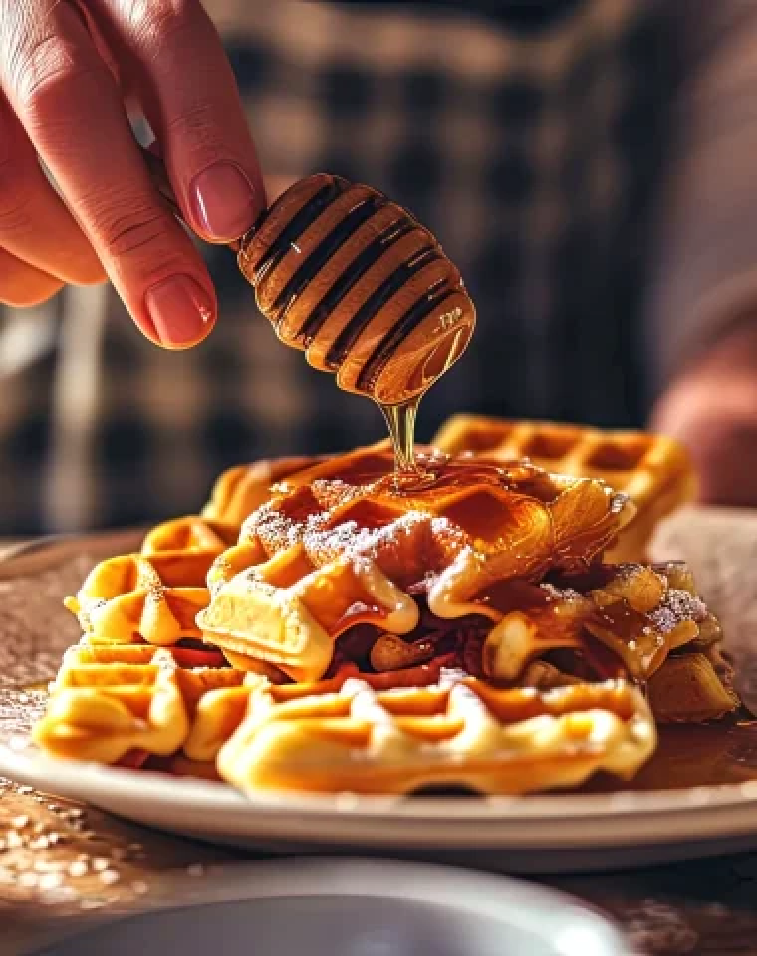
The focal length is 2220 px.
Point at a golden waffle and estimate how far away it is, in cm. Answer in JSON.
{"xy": [437, 735], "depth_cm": 44.4}
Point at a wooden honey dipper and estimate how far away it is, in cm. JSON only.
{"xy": [357, 291], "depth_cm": 49.4}
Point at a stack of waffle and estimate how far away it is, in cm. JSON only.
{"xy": [401, 628], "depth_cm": 48.1}
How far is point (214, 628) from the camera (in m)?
0.491
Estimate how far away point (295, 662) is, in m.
0.476
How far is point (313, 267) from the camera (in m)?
0.497
